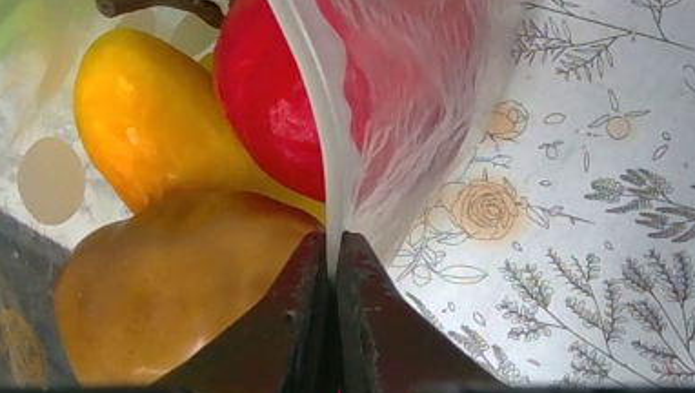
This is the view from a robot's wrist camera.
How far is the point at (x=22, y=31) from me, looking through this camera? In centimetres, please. In this image, the depth of the point at (x=22, y=31) is roughly 20.6 cm.
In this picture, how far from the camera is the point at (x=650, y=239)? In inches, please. Relative to the camera, the point at (x=650, y=239) sits at a depth of 12.7 in.
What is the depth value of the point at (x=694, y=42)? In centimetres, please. The point at (x=694, y=42) appears at a camera distance of 30.7 cm.
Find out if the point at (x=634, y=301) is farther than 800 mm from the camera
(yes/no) No
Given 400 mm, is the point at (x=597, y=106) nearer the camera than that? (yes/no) Yes
